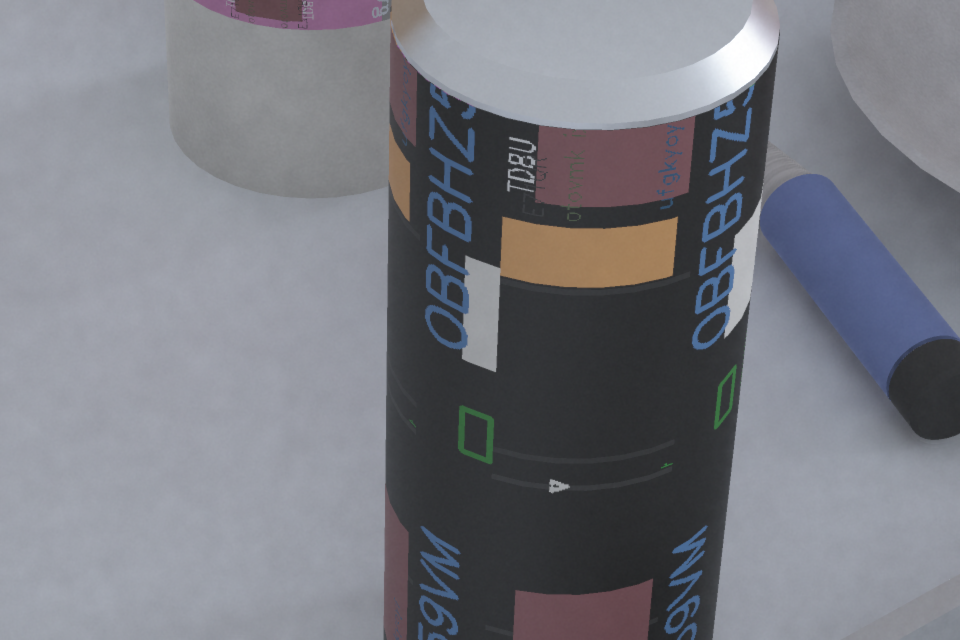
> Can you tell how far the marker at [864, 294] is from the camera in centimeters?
53.0
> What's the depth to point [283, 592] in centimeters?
48.6
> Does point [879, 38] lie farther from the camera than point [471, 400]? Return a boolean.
True
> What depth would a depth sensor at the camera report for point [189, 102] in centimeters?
57.5
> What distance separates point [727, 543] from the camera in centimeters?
49.8
